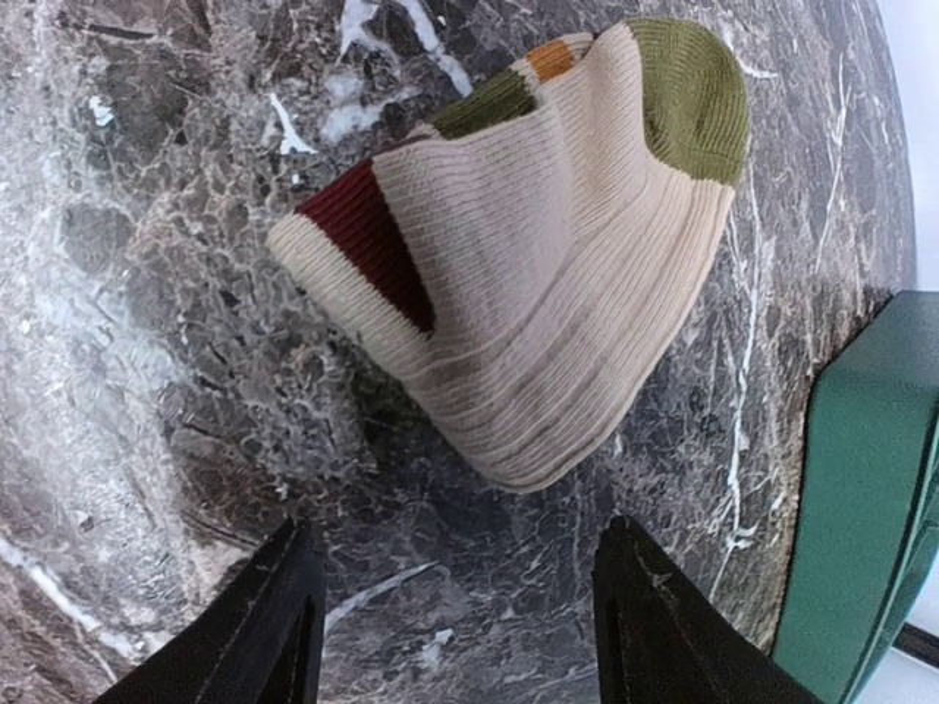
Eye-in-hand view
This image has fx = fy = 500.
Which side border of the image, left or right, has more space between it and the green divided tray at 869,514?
left
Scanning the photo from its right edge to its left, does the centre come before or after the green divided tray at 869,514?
after
